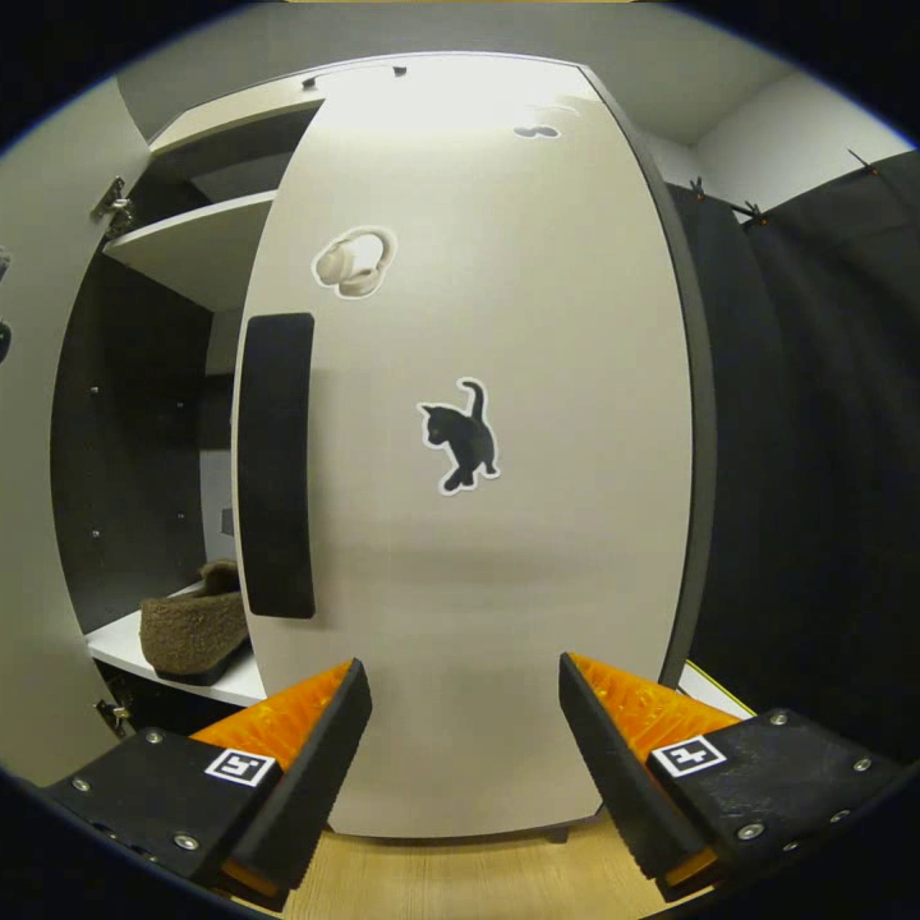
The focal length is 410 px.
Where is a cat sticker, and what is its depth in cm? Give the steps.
Position in the image: (455, 426)
Edge pixels: (425, 443), (491, 429)
Size in pixels = sqrt((491 - 425)^2 + (443 - 429)^2) = 67 px
Real size: about 3.2 cm
Depth = focal length * real size / size in pixels = 410 * 3.2 / 67 = 19.6 cm
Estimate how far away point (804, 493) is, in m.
0.616
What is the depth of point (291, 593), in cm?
14.9
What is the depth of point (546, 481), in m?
0.192
